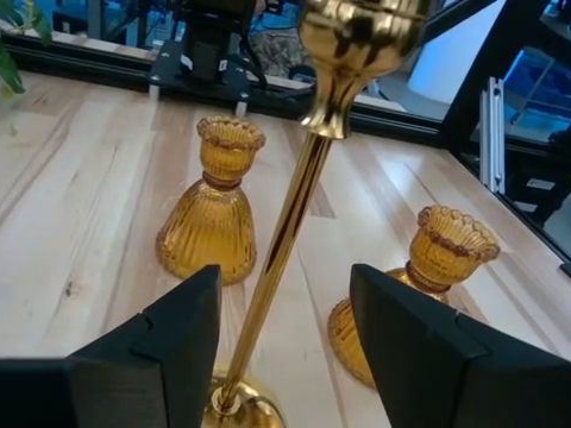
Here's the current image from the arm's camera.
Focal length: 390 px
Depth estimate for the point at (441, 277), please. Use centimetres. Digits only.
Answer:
18.7
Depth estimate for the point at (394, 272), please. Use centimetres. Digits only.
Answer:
21.0
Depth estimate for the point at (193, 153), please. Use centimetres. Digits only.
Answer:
35.9
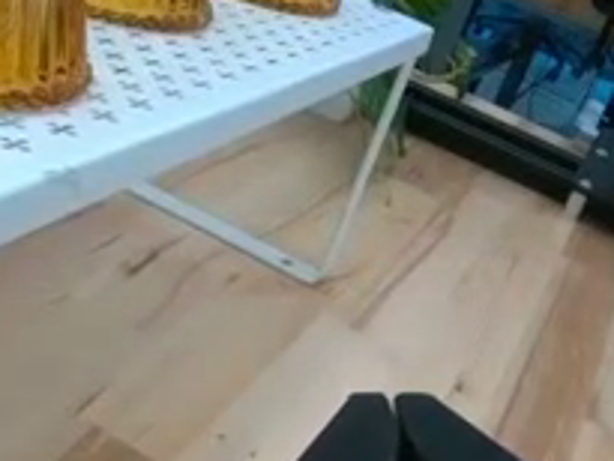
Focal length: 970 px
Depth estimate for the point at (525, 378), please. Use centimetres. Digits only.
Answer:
51.5
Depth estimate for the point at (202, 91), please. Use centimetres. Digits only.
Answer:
27.6
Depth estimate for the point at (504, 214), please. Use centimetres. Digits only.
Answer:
72.6
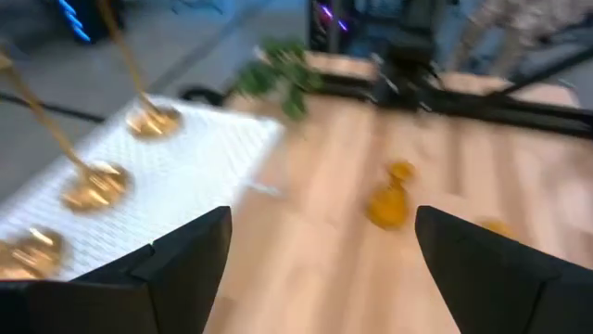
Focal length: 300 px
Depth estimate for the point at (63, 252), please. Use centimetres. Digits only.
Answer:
28.2
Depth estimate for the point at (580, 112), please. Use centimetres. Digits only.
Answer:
54.5
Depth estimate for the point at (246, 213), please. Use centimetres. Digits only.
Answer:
45.0
